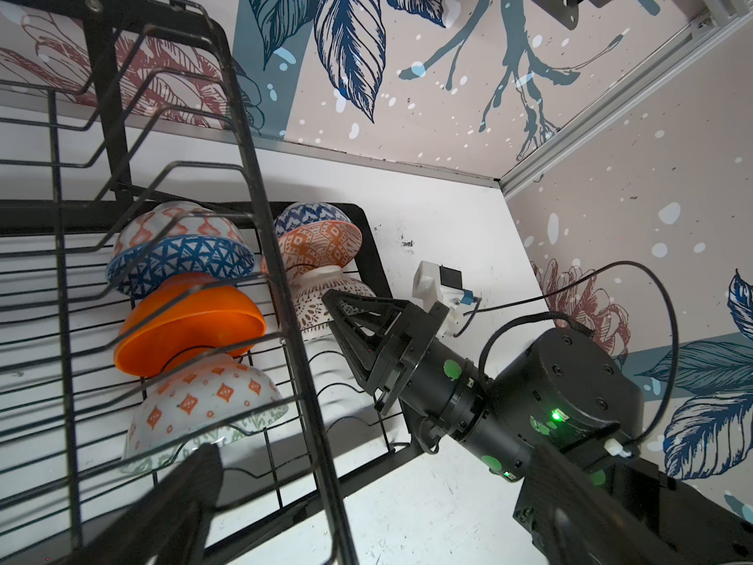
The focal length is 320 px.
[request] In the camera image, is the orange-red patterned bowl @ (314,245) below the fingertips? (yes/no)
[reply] no
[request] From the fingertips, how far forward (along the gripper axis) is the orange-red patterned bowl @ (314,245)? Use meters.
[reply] ~0.267 meters
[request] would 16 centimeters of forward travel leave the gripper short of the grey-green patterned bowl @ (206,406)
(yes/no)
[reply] no
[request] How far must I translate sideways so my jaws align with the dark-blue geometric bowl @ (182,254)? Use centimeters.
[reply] 15.3 centimeters left
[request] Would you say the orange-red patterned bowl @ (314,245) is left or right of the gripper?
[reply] left
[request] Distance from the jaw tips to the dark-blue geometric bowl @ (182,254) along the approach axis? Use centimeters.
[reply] ~18.0 centimeters
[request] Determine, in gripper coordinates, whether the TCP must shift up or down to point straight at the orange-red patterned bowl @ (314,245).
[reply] down
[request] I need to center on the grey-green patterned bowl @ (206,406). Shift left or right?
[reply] left
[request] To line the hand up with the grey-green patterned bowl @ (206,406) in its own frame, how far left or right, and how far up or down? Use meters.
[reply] 0.109 meters left and 0.081 meters down
